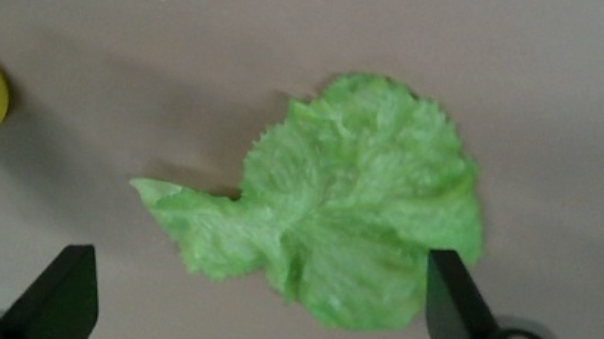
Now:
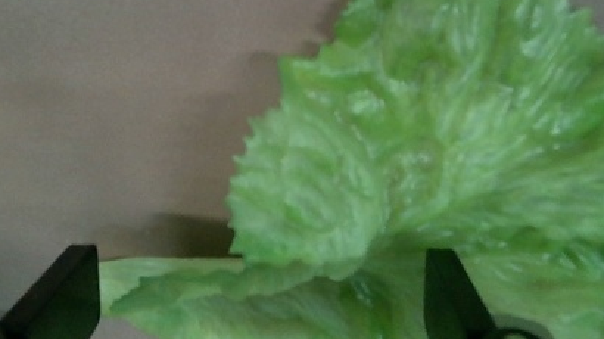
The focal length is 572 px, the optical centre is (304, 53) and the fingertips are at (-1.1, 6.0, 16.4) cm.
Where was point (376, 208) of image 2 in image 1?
[315, 193]
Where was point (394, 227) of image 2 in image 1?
[321, 208]
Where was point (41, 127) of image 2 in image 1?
[144, 92]
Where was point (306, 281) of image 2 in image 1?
[267, 219]
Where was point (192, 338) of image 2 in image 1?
[188, 239]
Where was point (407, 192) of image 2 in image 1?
[334, 190]
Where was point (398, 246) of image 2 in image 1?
[320, 220]
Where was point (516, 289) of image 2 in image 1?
[376, 262]
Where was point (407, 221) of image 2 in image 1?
[329, 207]
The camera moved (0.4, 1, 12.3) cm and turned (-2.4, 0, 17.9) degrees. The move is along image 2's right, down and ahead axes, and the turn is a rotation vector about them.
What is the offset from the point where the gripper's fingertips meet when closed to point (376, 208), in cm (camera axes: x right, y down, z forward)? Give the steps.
Match in image 1: (315, 193)
Lens distortion: small
Corrected for the turn = (315, 193) rotated by (2.4, 0, -17.9) degrees = (353, 158)
Shift in y = 158 − 208 = -50 px
Pixels from centre = 158 − 53 = 105 px
Depth = (focal length × move down − pixels from centre × move ahead) / shift = (572 × 1 − 105 × 12.3) / (-50) = (572 − 1291.5) / (-50) = -719.5 / (-50) = 14.4 cm
Right of the camera = (x − centre x) × depth / focal length = (376 − 304) × 14.4 / 572 = 1.8 cm
Down from the camera = (y − centre y) × depth / focal length = (208 − 53) × 14.4 / 572 = 3.9 cm
From the fingertips = (right, down, depth) − fingertips = (1.8, 3.9, 14.4) − (-1.1, 6.0, 16.4) = (2.9, -2.1, -2.0) cm
Between the fingers? no
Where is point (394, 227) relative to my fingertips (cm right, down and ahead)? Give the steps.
Match in image 1: (321, 208)
Lens distortion: small
Corrected for the turn = (321, 208) rotated by (2.4, 0, -17.9) degrees = (363, 170)
Shift in y = 170 − 227 = -57 px
Pixels from centre = 170 − 53 = 117 px
Depth = (focal length × move down − pixels from centre × move ahead) / shift = (572 × 1 − 117 × 12.3) / (-57) = (572 − 1439.1) / (-57) = -867.1 / (-57) = 15.2 cm
Right of the camera = (x − centre x) × depth / focal length = (394 − 304) × 15.2 / 572 = 2.4 cm
Down from the camera = (y − centre y) × depth / focal length = (227 − 53) × 15.2 / 572 = 4.6 cm
From the fingertips = (right, down, depth) − fingertips = (2.4, 4.6, 15.2) − (-1.1, 6.0, 16.4) = (3.5, -1.4, -1.2) cm
Between the fingers? maybe
